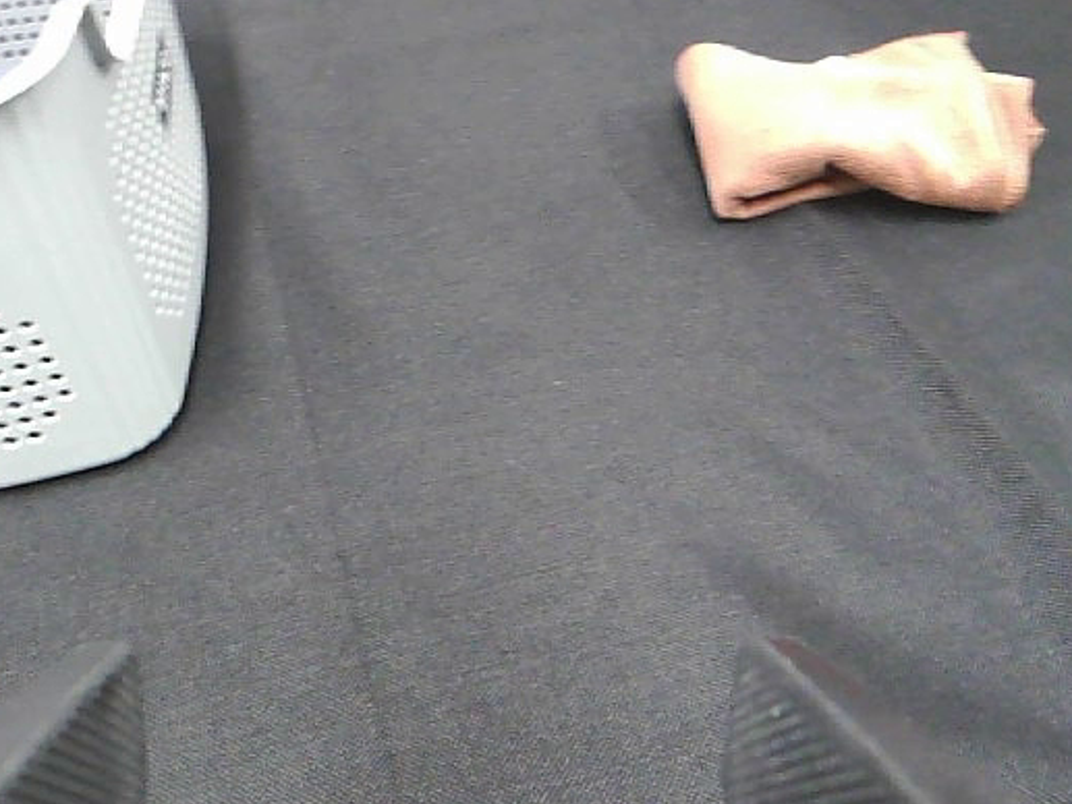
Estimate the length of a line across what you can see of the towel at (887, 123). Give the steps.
True size ≈ 17.6 cm
Endpoints: (693, 130), (1035, 119)
Size in pixels = √((1035 − 693)² + (130 − 119)²) = 342 px
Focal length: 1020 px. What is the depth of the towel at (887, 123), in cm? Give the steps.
Distance = focal length × true size / size in pixels = 1020 × 17.6 / 342 = 52.5 cm
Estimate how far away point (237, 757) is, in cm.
37.9
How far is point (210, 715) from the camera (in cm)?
39.1
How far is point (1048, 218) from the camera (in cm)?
53.0
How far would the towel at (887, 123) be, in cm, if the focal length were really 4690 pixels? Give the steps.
Distance = focal length × true size / size in pixels = 4690 × 17.6 / 342 = 241.4 cm
